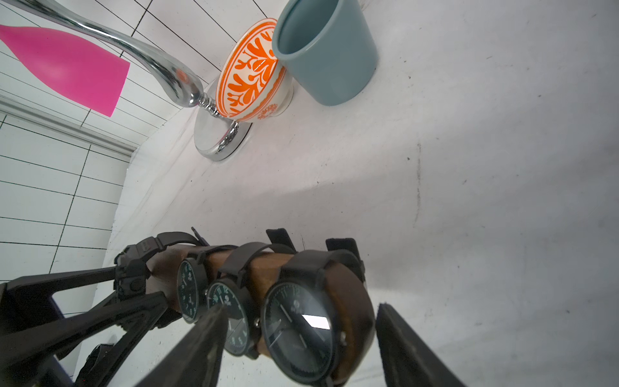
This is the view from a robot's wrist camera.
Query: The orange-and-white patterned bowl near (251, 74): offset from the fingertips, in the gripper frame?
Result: Left 2.8 in, up 3.6 in, forward 10.6 in
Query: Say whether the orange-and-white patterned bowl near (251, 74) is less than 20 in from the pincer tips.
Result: Yes
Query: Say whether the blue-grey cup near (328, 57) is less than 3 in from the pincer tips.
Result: No
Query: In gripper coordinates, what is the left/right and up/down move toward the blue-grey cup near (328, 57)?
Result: Right 0.8 in, up 4.0 in
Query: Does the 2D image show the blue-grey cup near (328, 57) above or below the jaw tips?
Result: Above
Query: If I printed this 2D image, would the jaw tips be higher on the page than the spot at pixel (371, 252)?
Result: No
